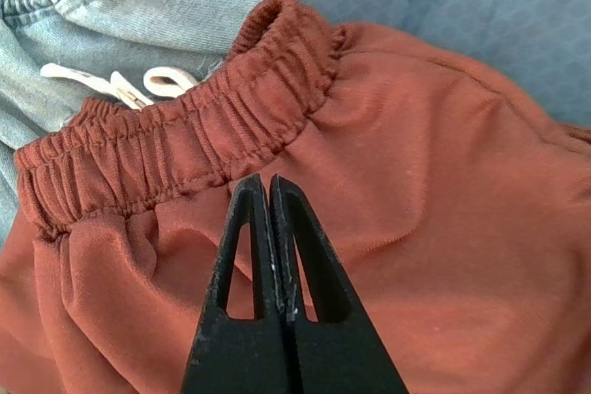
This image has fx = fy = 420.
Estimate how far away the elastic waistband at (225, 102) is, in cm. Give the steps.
Physical span ≈ 14.9 cm
Edges: (27, 217), (342, 36)
Span in pixels = √((342 - 27)² + (217 - 36)²) = 363 px
Distance from the camera = focal length × physical span / span in pixels = 420 × 14.9 / 363 = 17.2 cm
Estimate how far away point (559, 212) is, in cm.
15.7
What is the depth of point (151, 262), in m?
0.161
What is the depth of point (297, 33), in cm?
16.0
